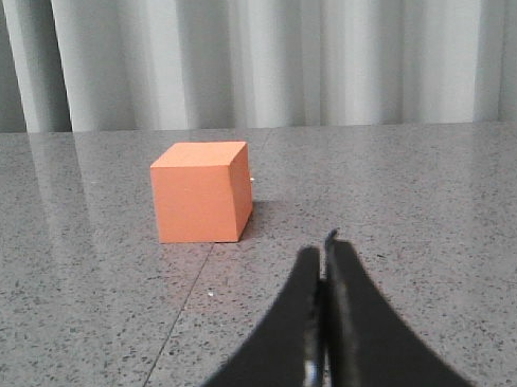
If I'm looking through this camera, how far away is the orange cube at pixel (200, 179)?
38.2 cm.

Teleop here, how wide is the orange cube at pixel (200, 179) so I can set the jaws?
8.1 cm.

